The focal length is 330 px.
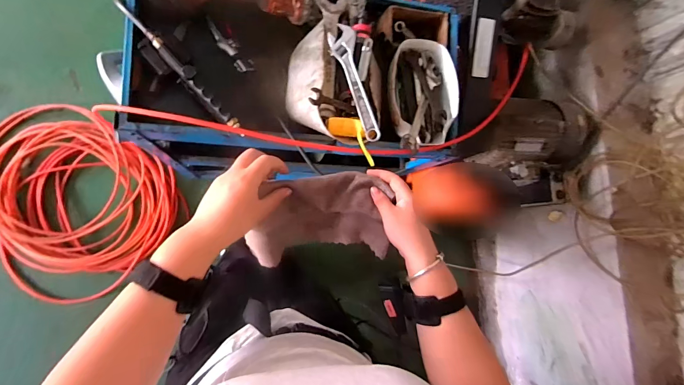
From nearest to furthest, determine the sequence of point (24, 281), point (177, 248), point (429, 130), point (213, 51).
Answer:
point (177, 248)
point (213, 51)
point (429, 130)
point (24, 281)

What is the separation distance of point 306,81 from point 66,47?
3.683ft

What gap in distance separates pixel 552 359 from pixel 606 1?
118.6 cm

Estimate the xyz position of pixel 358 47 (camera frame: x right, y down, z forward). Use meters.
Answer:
(0.034, -0.289, 0.669)

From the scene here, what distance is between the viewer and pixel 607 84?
1.015m

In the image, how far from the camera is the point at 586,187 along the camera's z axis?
1.026 m

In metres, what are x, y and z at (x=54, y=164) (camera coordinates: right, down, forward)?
(-1.016, -0.101, 1.186)

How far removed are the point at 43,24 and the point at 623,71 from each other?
6.403 ft

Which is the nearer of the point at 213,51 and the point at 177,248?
the point at 177,248

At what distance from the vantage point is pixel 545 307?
3.905ft

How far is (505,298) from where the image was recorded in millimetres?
1384

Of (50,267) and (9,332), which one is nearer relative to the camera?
(50,267)

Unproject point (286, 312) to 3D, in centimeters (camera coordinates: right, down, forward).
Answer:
(-8.1, 17.5, 48.7)

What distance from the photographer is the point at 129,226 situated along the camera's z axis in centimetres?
123.7

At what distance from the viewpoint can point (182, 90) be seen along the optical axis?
2.193ft

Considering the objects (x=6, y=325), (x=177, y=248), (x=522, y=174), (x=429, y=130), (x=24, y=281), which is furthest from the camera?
(x=6, y=325)

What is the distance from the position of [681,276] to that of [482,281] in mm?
668

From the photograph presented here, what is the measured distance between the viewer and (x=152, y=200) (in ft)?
4.064

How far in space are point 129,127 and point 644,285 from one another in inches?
53.88

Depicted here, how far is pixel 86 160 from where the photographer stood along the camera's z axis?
1.225 m

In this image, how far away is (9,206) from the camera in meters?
1.137

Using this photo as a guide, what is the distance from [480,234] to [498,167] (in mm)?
718

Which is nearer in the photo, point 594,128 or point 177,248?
point 177,248
